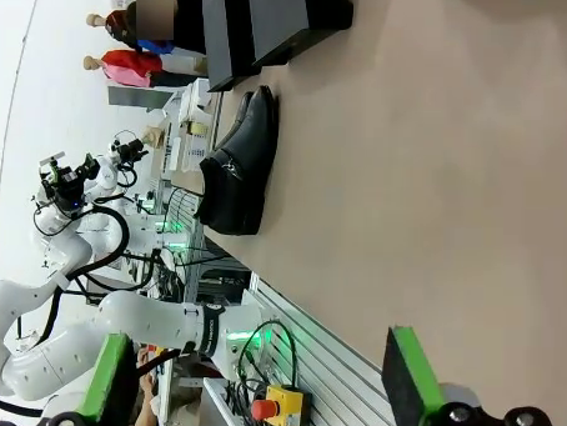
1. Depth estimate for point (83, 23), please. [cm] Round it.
Approx. 461 centimetres
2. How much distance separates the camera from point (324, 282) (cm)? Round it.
Approx. 56 centimetres
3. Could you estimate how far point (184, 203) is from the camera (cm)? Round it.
Approx. 241 centimetres
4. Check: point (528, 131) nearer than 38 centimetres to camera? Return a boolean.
True
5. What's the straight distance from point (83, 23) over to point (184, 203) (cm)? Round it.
Approx. 357 centimetres
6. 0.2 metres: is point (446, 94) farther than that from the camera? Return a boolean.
True
